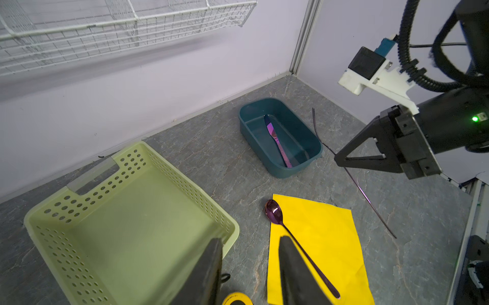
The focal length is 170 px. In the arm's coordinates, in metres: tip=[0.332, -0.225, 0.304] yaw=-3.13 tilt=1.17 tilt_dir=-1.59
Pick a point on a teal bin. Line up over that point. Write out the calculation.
Teal bin: at (280, 173)
Where the gripper would land: (233, 290)
Gap right in the picture: about 0.105 m
Gap up in the picture: about 0.215 m
Picture right, in the arm's axes = (cos(yaw), sin(yaw)) = (cos(-3.13), sin(-3.13)) = (-1.000, -0.012)
Picture up, in the arm's axes = (-sin(yaw), cos(yaw)) = (0.012, -1.000)
Move = gap right * picture right + gap up * picture up = 0.105 * (-1.000, -0.012) + 0.215 * (0.012, -1.000) = (-0.102, -0.216) m
Goal = tip + move = (0.332, -0.225) + (-0.102, -0.216) = (0.230, -0.441) m
Length of the move = sqrt((-0.102)^2 + (-0.216)^2) = 0.239 m
Lined up before the move (within 0.02 m)? 0.239 >= 0.02, so no
